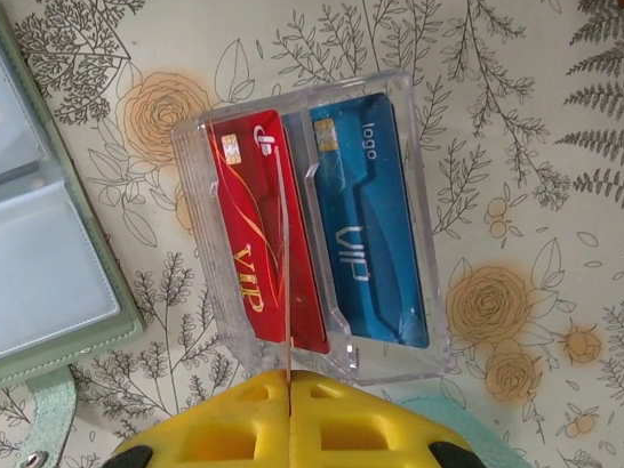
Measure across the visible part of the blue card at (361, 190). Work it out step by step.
Physical size ≈ 8.6 cm
Edge pixels: (347, 100), (385, 340)
Size in the image = sqrt((385 - 347)^2 + (340 - 100)^2) = 243 px
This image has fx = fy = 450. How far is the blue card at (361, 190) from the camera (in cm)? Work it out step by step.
Distance = focal length * physical size / size in the image = 450 * 8.6 / 243 = 15.9 cm
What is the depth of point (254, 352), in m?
0.20
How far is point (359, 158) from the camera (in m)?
0.15
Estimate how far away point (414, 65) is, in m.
0.19
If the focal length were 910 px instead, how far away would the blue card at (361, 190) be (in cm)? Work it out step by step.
Distance = focal length * physical size / size in the image = 910 * 8.6 / 243 = 32.2 cm
